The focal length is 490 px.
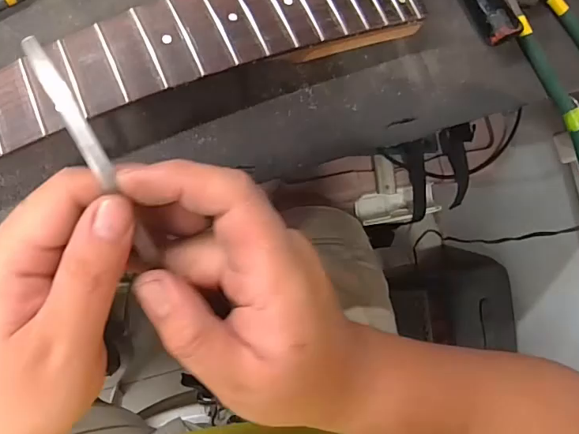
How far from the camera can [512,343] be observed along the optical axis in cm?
82.5

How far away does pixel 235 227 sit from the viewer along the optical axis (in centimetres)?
18.5

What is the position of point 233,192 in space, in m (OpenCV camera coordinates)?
(-0.021, -0.009, 0.183)

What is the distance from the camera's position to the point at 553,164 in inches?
25.92

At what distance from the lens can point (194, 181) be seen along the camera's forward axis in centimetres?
18.2

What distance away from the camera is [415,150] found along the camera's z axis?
65.8cm

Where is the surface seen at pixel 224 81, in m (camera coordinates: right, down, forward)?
(-0.036, -0.084, 0.291)

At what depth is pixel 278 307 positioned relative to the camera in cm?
18.9

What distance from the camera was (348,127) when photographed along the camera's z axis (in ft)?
0.991

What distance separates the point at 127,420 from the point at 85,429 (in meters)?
0.052

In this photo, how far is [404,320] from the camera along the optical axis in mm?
961

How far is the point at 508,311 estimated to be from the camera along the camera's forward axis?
0.831 metres

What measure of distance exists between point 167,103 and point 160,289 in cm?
14.0

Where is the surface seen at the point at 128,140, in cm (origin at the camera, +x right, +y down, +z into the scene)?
(-9.5, -4.8, 28.2)
